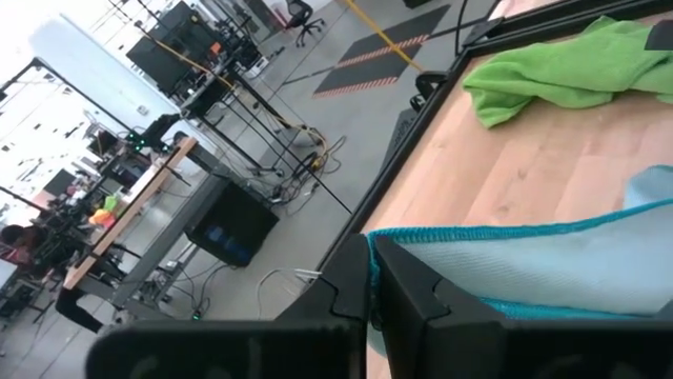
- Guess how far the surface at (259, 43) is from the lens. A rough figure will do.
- Approximately 5.6 m.
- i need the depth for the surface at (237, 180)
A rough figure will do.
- Looks like 2.5 m.
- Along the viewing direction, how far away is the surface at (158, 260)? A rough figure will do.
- About 2.4 m from the camera.
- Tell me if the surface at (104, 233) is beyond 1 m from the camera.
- Yes
